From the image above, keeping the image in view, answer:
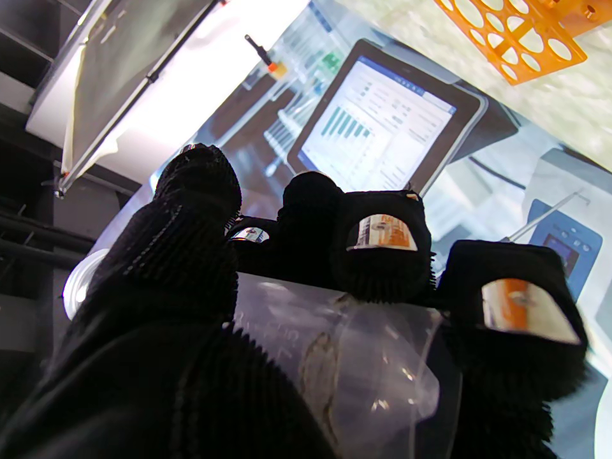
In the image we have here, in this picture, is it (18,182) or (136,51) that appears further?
(18,182)

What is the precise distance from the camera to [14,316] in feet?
8.081

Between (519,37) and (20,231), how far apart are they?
11.559ft

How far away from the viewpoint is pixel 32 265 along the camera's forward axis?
2822mm

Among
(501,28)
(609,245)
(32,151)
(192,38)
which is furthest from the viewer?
(32,151)

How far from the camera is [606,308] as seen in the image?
0.466m

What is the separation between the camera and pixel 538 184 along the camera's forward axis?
573mm

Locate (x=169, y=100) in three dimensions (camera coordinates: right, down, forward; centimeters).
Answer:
(-54.7, -51.8, 138.2)

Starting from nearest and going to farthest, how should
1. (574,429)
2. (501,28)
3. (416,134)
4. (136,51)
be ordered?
(501,28) → (574,429) → (416,134) → (136,51)

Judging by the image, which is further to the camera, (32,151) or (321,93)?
(32,151)

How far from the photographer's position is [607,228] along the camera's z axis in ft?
1.641

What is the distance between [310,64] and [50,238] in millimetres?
2975

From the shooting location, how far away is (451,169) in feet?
2.178

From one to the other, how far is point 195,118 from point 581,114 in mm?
1158

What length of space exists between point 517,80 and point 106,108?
1.749 meters

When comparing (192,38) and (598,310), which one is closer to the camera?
(598,310)

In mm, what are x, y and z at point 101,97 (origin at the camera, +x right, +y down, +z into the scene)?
(-996, -640, 1663)

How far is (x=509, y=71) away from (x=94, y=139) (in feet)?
5.417

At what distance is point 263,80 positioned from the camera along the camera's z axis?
1070 mm

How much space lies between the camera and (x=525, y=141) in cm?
60.9

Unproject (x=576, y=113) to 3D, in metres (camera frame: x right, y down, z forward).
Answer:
(0.285, -0.121, 0.369)

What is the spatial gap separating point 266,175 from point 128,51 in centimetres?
134.2

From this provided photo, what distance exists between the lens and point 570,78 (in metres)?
0.327
